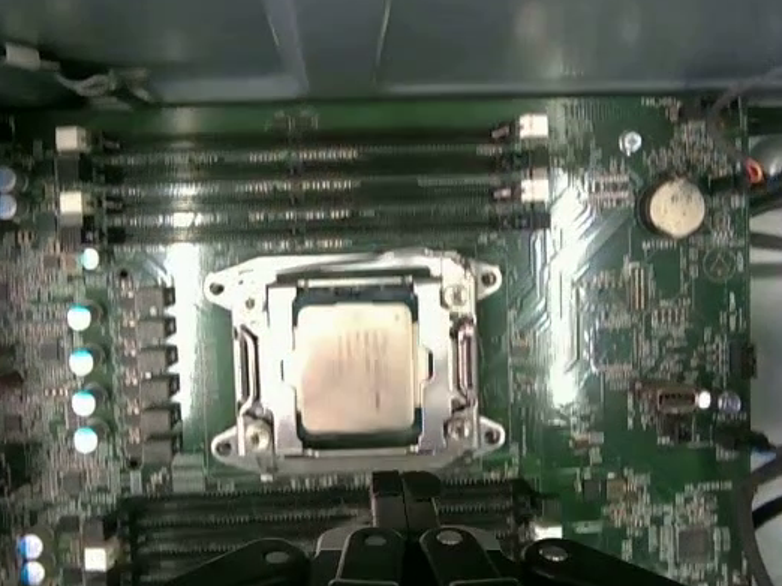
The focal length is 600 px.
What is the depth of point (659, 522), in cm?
21.5
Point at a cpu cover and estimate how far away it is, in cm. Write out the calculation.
Location: (282, 306)
Endpoints: (235, 367), (476, 357)
Size in pixels = sqrt((476 - 235)**2 + (367 - 357)**2) = 241 px
Actual size ~ 8.2 cm
Depth = focal length * actual size / size in pixels = 600 * 8.2 / 241 = 20.4 cm
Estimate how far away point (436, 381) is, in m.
0.20
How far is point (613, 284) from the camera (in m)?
0.21
